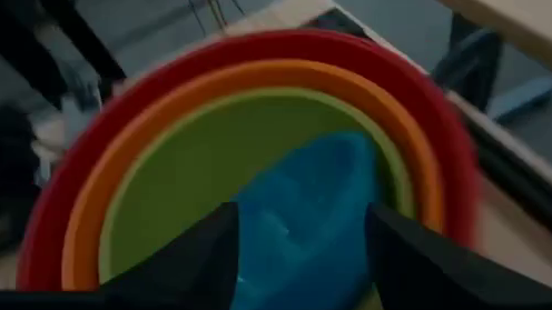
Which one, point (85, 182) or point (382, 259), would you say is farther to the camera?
point (85, 182)

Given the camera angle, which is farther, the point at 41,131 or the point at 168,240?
the point at 41,131

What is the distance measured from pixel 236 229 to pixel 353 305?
10.0 centimetres

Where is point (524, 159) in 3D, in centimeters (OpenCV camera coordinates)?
(17.6, 0.3, 25.9)

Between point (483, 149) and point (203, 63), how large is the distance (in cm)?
22.9

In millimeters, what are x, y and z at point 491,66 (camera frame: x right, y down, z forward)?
(190, -79, 322)

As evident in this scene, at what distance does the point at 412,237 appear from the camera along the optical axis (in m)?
0.081

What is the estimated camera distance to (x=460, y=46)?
12.17 inches

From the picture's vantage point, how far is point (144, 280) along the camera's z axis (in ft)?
0.197

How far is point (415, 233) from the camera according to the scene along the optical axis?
8.4cm

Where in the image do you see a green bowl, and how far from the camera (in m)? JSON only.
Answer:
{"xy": [187, 165], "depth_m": 0.274}

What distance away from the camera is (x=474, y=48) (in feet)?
1.010

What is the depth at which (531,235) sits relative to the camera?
246mm

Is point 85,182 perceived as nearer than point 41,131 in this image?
Yes

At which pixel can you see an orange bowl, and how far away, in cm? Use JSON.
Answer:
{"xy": [276, 73], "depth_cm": 27.2}

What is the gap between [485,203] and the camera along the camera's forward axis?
265mm

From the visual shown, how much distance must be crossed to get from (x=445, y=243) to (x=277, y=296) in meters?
0.102

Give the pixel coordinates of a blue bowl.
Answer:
(297, 209)

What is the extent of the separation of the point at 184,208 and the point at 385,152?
0.493ft

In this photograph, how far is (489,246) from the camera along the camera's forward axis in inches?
9.77
